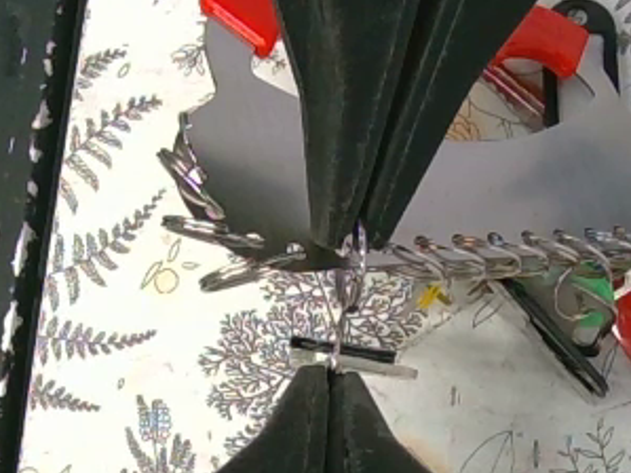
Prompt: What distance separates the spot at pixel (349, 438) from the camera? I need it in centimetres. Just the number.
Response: 10.6

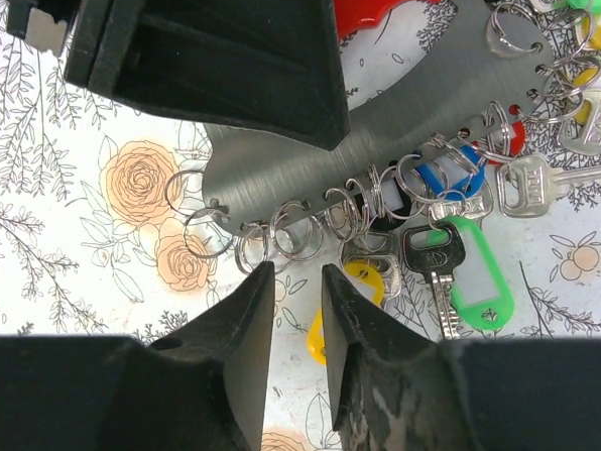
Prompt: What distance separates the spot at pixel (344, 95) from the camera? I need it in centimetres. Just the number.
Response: 12.1

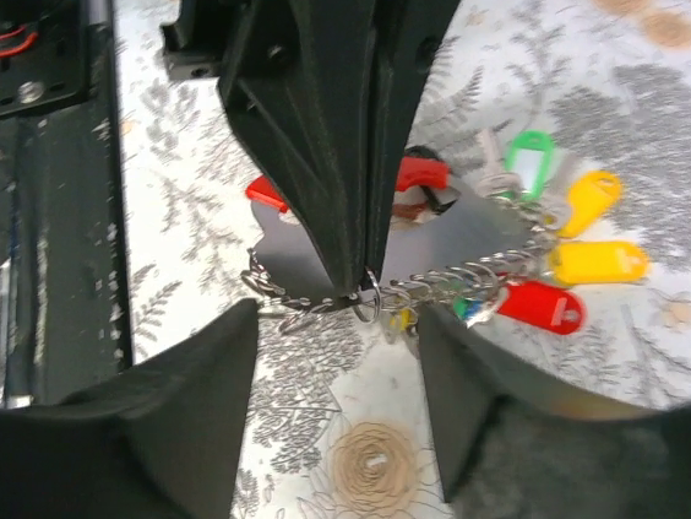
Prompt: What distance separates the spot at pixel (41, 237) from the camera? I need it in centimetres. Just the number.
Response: 27.6

